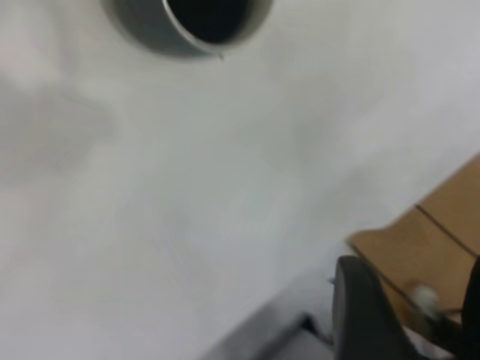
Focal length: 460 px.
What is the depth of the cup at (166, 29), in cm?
34.3
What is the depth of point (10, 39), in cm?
31.1
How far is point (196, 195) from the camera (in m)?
0.41
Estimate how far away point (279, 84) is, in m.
0.43
